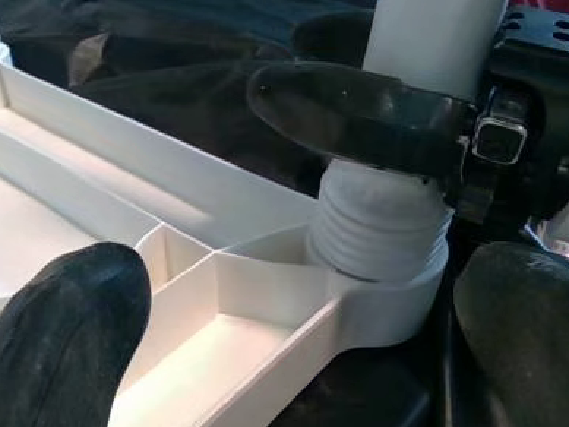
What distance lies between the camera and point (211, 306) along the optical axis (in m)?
0.226

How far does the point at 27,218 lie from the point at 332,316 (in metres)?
0.159

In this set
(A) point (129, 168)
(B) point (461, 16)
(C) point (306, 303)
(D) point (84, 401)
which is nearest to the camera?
(D) point (84, 401)

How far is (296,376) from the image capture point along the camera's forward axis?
20.0 centimetres

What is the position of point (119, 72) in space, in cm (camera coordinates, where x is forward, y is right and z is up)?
(42.4, -11.9, 10.2)

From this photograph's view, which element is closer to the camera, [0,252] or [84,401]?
[84,401]

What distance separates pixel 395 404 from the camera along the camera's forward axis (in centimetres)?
21.2

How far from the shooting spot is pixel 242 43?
0.421 metres

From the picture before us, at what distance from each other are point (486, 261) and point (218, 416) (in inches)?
3.99

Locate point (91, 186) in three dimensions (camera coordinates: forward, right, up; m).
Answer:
(0.261, -0.086, 0.012)

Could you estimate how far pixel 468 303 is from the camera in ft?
0.332

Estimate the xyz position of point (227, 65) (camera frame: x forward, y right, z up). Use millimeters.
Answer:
(386, -38, 96)

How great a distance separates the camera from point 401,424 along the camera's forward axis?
0.205 meters

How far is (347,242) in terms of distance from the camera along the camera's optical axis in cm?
20.7

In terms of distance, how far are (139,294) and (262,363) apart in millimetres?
97

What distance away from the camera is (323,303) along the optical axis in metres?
0.214

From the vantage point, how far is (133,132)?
0.297 metres

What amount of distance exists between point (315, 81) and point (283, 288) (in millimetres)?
83

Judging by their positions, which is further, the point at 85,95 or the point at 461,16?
the point at 85,95

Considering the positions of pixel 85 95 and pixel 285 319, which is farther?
pixel 85 95

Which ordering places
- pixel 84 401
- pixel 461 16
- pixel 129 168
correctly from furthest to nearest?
pixel 129 168
pixel 461 16
pixel 84 401

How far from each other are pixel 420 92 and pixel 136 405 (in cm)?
13.5

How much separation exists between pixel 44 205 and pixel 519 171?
0.215 m
